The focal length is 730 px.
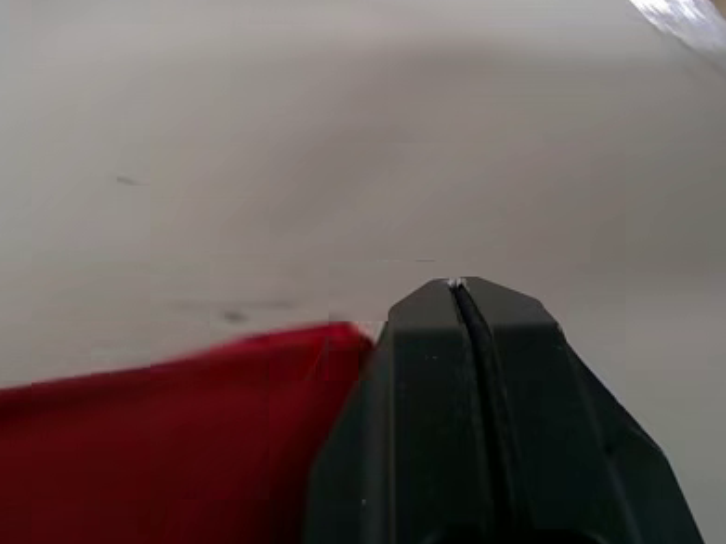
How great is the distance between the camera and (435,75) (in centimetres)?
14.8

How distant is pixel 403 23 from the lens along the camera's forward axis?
15.9cm

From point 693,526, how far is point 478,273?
0.195ft

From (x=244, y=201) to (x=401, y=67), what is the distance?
0.163 ft

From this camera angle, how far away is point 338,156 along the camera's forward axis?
0.130 metres

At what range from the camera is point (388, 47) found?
15.2cm

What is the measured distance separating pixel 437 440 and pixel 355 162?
0.076 meters

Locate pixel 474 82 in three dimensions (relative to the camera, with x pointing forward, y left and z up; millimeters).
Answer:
(149, -23, 39)

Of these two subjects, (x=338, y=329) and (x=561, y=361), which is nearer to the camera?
(x=561, y=361)

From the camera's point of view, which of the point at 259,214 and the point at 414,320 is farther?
the point at 259,214

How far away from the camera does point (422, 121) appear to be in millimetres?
138

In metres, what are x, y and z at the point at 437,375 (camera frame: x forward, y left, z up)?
(0.069, -0.007, -0.010)

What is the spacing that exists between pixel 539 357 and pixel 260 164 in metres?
0.072

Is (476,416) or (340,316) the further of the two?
(340,316)

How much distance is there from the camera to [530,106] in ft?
0.481

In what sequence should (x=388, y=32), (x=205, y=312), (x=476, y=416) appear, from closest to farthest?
(x=476, y=416), (x=205, y=312), (x=388, y=32)

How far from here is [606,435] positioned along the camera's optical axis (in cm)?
6.3

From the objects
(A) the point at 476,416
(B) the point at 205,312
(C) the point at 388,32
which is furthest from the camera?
(C) the point at 388,32

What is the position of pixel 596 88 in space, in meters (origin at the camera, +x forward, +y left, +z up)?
(0.155, -0.051, 0.040)

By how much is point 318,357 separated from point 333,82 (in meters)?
0.064

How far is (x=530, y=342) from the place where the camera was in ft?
0.236

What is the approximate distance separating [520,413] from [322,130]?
0.270ft

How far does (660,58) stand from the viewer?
0.166 meters
